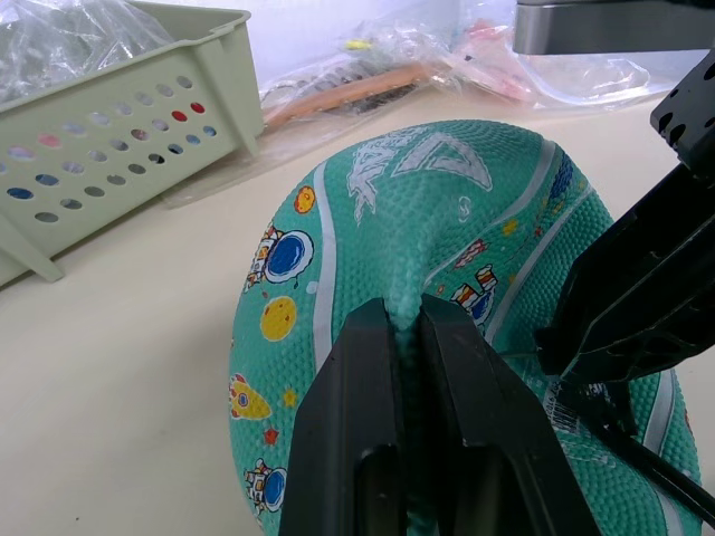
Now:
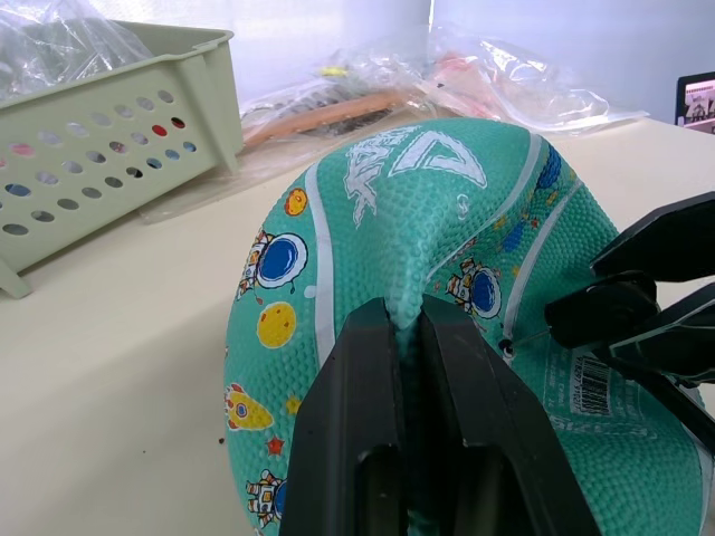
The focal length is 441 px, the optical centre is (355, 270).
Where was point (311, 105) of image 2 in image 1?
[334, 81]
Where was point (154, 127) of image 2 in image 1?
[174, 113]
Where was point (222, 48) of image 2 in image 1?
[240, 30]
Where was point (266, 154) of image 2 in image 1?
[287, 135]
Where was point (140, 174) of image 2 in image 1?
[162, 160]
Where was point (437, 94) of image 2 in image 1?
[463, 68]
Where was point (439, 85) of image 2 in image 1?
[467, 57]
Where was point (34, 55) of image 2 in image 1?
[58, 43]
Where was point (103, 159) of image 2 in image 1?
[126, 146]
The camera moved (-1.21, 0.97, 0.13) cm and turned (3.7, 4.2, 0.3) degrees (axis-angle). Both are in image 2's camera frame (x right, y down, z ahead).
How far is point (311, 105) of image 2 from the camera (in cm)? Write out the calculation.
In image 1: (334, 81)
Lens distortion: small
With the camera's turn undone = (334, 81) rotated by (-3.7, -4.2, -0.3) degrees = (301, 113)
Parallax in x = 301 - 311 = -10 px
Pixels from centre = 301 - 355 = -54 px
Depth = (focal length * move right - pixels from centre * move ahead) / parallax = (441 * (-1.21) - (-54) * 0.13) / (-10) = (-533.61 - (-7.02)) / (-10) = -526.59 / (-10) = 52.7 cm
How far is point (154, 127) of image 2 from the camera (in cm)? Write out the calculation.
In image 1: (174, 113)
Lens distortion: small
With the camera's turn undone = (174, 113) rotated by (-3.7, -4.2, -0.3) degrees = (138, 141)
Parallax in x = 138 - 154 = -16 px
Pixels from centre = 138 - 355 = -217 px
Depth = (focal length * move right - pixels from centre * move ahead) / parallax = (441 * (-1.21) - (-217) * 0.13) / (-16) = (-533.61 - (-28.21)) / (-16) = -505.4 / (-16) = 31.6 cm
